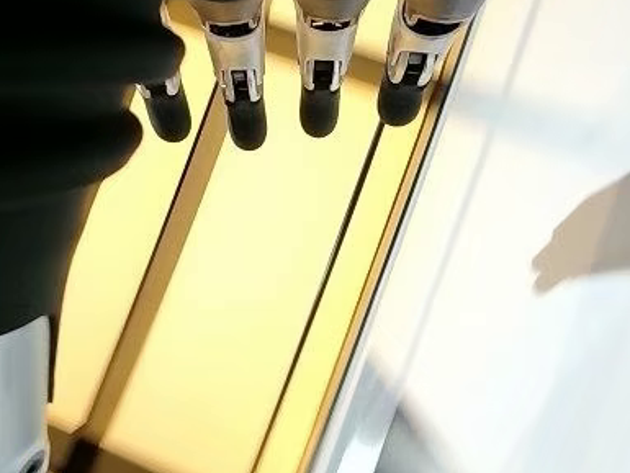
How far off is the spot at (85, 115) from whoever took this picture? (Unit: m) 0.065 m.
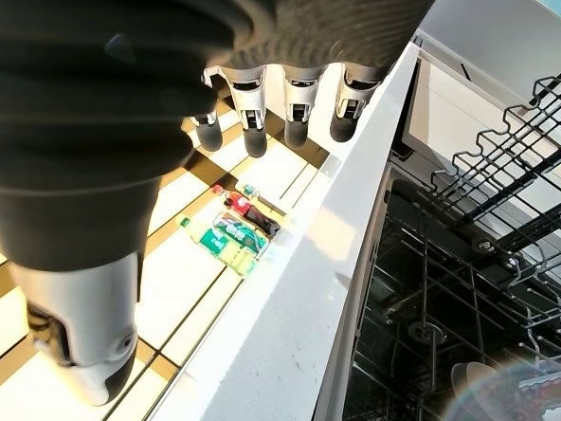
How far off is the spot at (356, 45) from whoever took this picture? (Unit: m) 0.097 m.
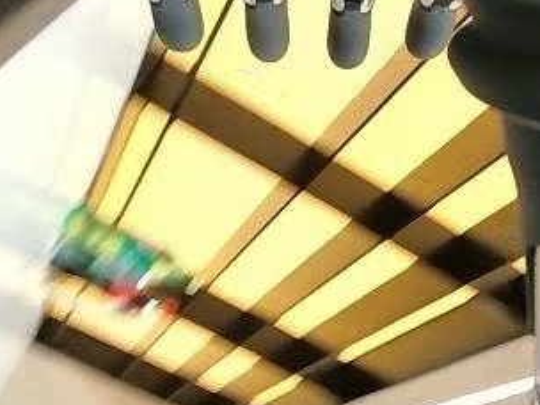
How far off is the spot at (503, 100) from whoever took this picture? (Unit: m) 0.067 m.
